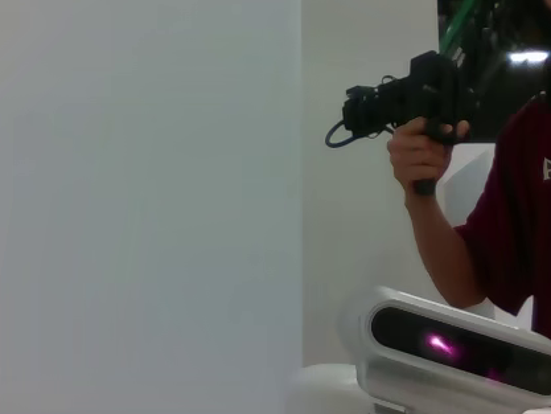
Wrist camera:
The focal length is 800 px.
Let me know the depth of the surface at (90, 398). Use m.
0.78 metres

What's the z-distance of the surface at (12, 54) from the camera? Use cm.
84 centimetres

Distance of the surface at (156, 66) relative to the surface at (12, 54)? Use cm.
15 centimetres

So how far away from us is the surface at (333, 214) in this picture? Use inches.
76 inches

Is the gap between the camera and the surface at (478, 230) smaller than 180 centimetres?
Yes

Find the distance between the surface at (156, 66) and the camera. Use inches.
34 inches

